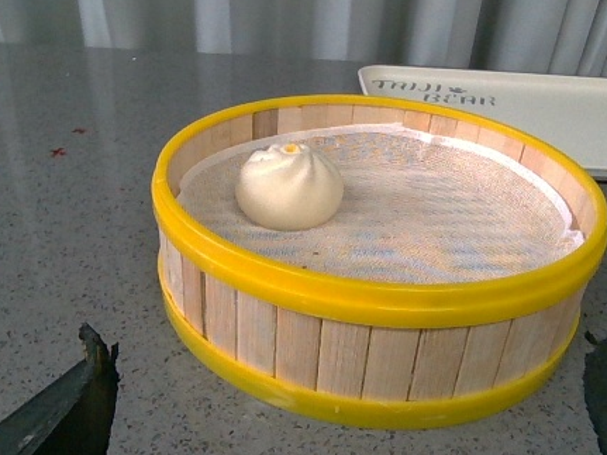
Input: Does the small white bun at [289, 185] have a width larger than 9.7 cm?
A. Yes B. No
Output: B
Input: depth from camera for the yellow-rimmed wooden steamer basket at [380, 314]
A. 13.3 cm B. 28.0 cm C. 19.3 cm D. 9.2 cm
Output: C
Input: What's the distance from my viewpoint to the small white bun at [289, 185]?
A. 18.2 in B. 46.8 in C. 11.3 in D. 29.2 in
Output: C
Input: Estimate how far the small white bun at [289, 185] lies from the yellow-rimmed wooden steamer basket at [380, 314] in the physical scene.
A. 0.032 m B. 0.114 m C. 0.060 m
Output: B
